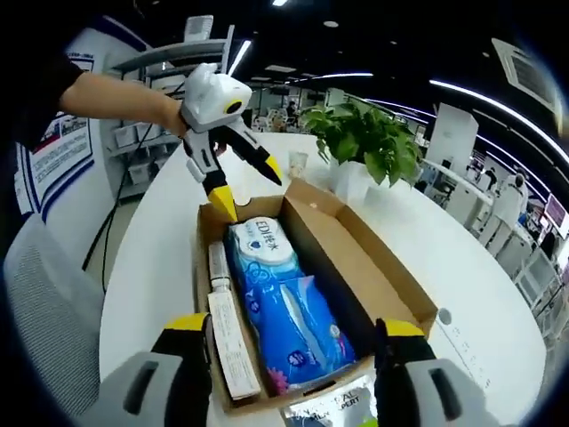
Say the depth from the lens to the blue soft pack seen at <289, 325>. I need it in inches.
7.0 inches.
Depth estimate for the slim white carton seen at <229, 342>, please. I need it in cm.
It's roughly 14.8 centimetres from the lens.
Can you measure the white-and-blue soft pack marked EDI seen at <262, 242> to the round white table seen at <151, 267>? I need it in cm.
21.8 centimetres or so.
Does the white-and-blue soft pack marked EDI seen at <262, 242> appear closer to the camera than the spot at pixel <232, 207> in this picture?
No
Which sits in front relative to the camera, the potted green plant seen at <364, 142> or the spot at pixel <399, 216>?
The nearer one is the potted green plant seen at <364, 142>.
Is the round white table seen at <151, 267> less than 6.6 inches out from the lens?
No
